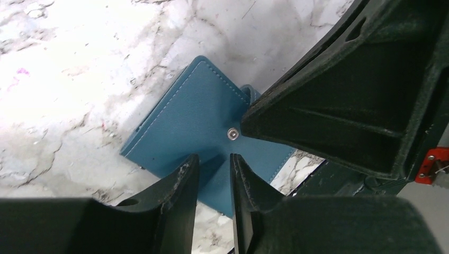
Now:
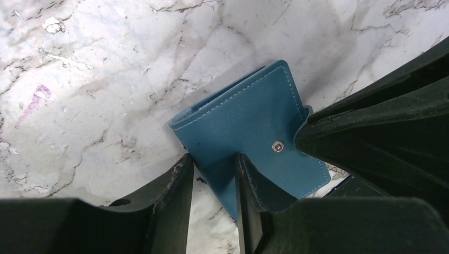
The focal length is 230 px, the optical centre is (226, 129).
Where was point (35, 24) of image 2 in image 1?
[18, 9]
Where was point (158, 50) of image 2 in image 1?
[137, 37]
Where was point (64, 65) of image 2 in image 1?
[45, 49]
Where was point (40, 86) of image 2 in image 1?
[20, 69]
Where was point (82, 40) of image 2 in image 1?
[64, 26]
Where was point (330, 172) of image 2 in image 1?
[304, 157]
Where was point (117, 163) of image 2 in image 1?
[98, 148]
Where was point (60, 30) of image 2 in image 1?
[42, 15]
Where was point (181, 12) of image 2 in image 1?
[159, 4]
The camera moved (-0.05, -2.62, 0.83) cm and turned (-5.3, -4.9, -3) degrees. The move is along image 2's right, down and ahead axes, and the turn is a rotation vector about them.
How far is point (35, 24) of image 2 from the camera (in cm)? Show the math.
Match in image 1: (18, 9)
Lens distortion: small
Corrected for the turn = (18, 9) rotated by (5.3, 4.9, 3) degrees = (48, -20)
Disparity in y = -20 - 24 = -44 px
Pixels from centre = -20 - 129 = -149 px
Depth = (focal length * move down - pixels from centre * move ahead) / disparity = (230 * (-2.62) - (-149) * 0.83) / (-44) = (-602.6 - (-123.67)) / (-44) = -478.93 / (-44) = 10.9 cm
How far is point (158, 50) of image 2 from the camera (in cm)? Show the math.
Match in image 1: (137, 37)
Lens distortion: small
Corrected for the turn = (137, 37) rotated by (5.3, 4.9, 3) degrees = (161, 10)
Disparity in y = 10 - 50 = -40 px
Pixels from centre = 10 - 129 = -119 px
Depth = (focal length * move down - pixels from centre * move ahead) / disparity = (230 * (-2.62) - (-119) * 0.83) / (-40) = (-602.6 - (-98.77)) / (-40) = -503.83 / (-40) = 12.6 cm
